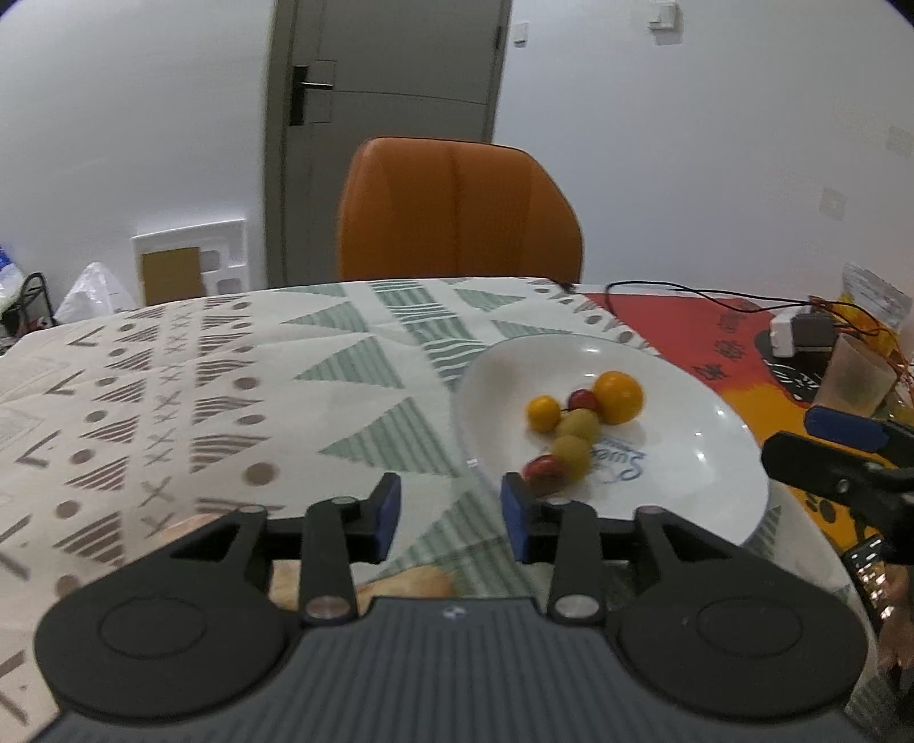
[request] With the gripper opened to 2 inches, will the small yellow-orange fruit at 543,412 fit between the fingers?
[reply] Yes
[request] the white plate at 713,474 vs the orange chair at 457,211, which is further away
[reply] The orange chair is the farther one.
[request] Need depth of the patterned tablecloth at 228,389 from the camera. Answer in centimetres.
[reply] Roughly 26.7 centimetres from the viewpoint.
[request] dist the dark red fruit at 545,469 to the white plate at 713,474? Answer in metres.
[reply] Roughly 0.123 metres in a straight line.
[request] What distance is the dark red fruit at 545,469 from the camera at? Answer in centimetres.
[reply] Maybe 21.9 centimetres.
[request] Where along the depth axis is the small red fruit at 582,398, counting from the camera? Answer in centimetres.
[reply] 27.1 centimetres from the camera.
